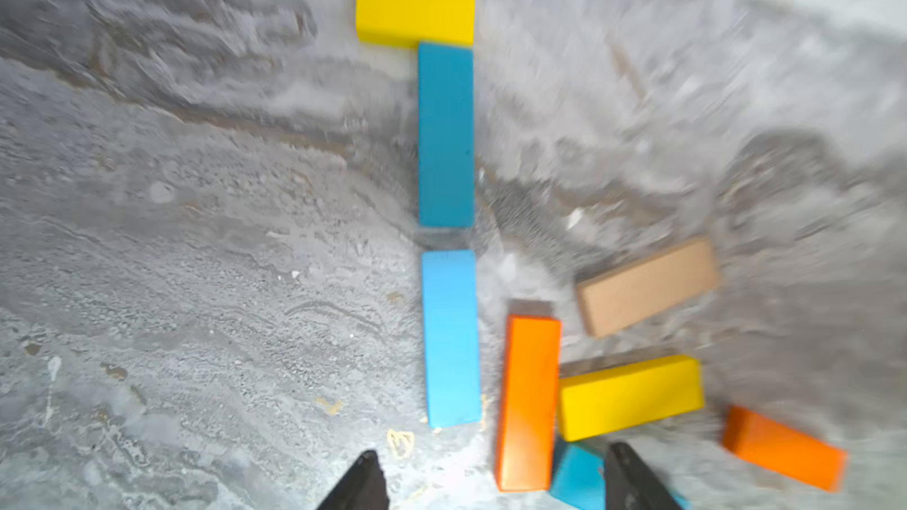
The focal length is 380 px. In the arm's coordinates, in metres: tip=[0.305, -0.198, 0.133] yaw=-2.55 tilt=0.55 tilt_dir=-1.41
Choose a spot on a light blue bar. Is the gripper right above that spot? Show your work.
Light blue bar: pixel (452, 336)
Where the gripper would land: (446, 355)
Gap right in the image ≈ 0.003 m
Gap up in the image ≈ 0.009 m
Image right, in the arm's axes = (cos(yaw), sin(yaw)) = (cos(-2.55), sin(-2.55)) = (-0.830, -0.558)
Image up, in the arm's axes = (-sin(yaw), cos(yaw)) = (0.558, -0.830)
Move = gap right * image right + gap up * image up = 0.003 * (-0.830, -0.558) + 0.009 * (0.558, -0.830) = (0.003, -0.009) m
Goal = tip + move = (0.305, -0.198) + (0.003, -0.009) = (0.308, -0.207) m
Distance to move = sqrt(0.003^2 + (-0.009)^2) = 0.009 m
Lined up (within 0.02 m)? 0.009 < 0.02, so yes
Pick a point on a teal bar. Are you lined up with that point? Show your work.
Teal bar: pixel (446, 134)
Where the gripper would land: (446, 355)
Gap right in the image ≈ 0.000 m
Gap up in the image ≈ 0.106 m
Image right, in the arm's axes = (cos(yaw), sin(yaw)) = (cos(-2.55), sin(-2.55)) = (-0.830, -0.558)
Image up, in the arm's axes = (-sin(yaw), cos(yaw)) = (0.558, -0.830)
Move = gap right * image right + gap up * image up = 0.000 * (-0.830, -0.558) + 0.106 * (0.558, -0.830) = (0.059, -0.088) m
Goal = tip + move = (0.305, -0.198) + (0.059, -0.088) = (0.364, -0.286) m
Distance to move = sqrt(0.059^2 + (-0.088)^2) = 0.106 m
Lined up (within 0.02 m)? 0.106 >= 0.02, so no
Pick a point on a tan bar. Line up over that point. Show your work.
Tan bar: pixel (645, 286)
Where the gripper would land: (446, 355)
Gap right in the image ≈ 0.116 m
Gap up in the image ≈ 0.031 m
Image right, in the arm's axes = (cos(yaw), sin(yaw)) = (cos(-2.55), sin(-2.55)) = (-0.830, -0.558)
Image up, in the arm's axes = (-sin(yaw), cos(yaw)) = (0.558, -0.830)
Move = gap right * image right + gap up * image up = 0.116 * (-0.830, -0.558) + 0.031 * (0.558, -0.830) = (-0.079, -0.090) m
Goal = tip + move = (0.305, -0.198) + (-0.079, -0.090) = (0.226, -0.288) m
Distance to move = sqrt((-0.079)^2 + (-0.090)^2) = 0.120 m
Lined up already (within 0.02 m)? 0.120 >= 0.02, so no
